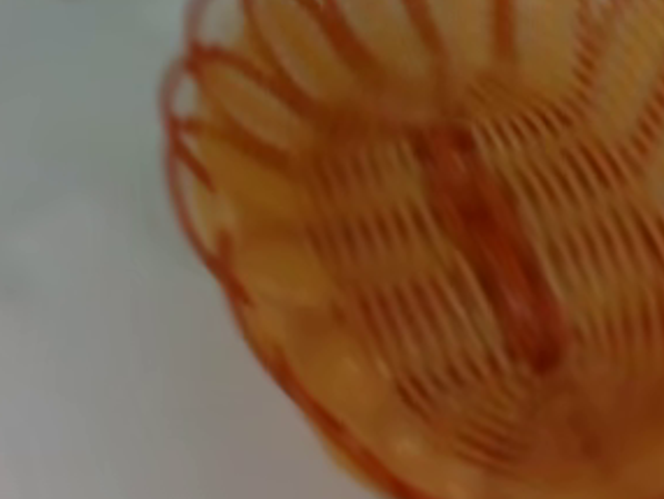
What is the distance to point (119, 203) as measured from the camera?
1.267 ft

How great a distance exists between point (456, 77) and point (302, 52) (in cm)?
4.1

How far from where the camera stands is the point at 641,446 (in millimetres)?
294

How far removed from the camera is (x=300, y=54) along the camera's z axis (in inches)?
14.33

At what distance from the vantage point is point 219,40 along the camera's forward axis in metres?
0.42

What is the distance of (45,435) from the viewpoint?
13.60 inches

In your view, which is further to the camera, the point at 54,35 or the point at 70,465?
the point at 54,35

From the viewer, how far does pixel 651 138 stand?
13.13 inches

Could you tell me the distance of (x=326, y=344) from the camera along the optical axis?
0.31 metres

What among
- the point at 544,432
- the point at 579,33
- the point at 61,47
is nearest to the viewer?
the point at 544,432

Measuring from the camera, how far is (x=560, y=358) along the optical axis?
0.31m

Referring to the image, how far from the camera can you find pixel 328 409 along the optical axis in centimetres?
29.4

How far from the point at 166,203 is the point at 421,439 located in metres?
0.12

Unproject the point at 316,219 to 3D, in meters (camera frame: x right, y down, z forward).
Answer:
(-0.004, -0.007, 0.341)

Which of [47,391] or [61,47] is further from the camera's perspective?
[61,47]

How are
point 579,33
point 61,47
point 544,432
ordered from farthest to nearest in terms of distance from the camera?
point 61,47 > point 579,33 > point 544,432

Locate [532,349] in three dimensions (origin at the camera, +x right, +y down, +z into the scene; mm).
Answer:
(45, 22, 315)

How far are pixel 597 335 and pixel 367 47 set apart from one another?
0.10m

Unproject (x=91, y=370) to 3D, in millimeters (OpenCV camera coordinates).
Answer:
(-59, 29, 355)

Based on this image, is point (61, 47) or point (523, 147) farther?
point (61, 47)

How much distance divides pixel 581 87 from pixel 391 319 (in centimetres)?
8.1

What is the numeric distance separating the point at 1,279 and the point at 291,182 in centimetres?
8.4

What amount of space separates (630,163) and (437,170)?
4.7 centimetres
